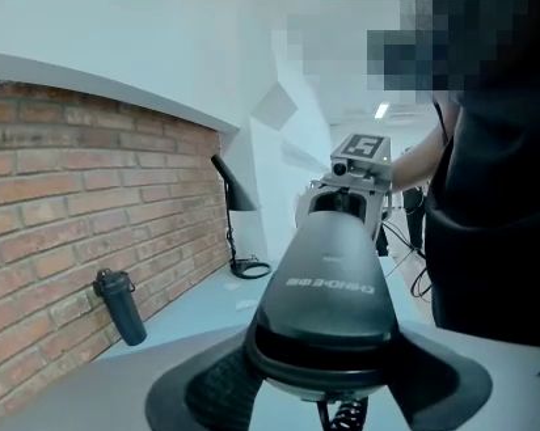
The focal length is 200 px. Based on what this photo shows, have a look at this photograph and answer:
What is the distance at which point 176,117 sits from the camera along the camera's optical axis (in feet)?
2.464

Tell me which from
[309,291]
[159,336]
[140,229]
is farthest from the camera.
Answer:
[140,229]

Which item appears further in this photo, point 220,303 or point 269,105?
point 269,105

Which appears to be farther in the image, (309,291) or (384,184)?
(384,184)

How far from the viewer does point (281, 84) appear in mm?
900

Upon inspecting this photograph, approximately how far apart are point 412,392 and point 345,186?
0.240 m

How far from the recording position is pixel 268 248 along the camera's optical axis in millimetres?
1035

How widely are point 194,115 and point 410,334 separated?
0.865 metres

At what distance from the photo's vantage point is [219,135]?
1018 millimetres

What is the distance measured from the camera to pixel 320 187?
0.276 metres

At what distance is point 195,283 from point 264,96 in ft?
2.971

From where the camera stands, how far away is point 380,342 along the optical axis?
0.069 meters

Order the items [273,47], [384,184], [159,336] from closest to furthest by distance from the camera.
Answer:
[384,184] → [159,336] → [273,47]

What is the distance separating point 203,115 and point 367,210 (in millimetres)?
754

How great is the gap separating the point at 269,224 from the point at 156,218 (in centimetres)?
55.7

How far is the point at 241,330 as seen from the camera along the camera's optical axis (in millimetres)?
95

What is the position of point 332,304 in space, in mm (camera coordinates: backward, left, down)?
(-86, -28, 43)

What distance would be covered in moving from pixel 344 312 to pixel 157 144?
2.636ft

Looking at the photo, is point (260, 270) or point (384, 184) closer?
point (384, 184)

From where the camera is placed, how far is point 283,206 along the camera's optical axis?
128.2 cm

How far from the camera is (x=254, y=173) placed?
98.3cm

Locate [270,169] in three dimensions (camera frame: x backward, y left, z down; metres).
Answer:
(-1.145, 0.001, -0.266)

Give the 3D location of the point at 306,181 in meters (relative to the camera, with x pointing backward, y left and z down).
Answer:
(-2.839, -0.515, -0.505)
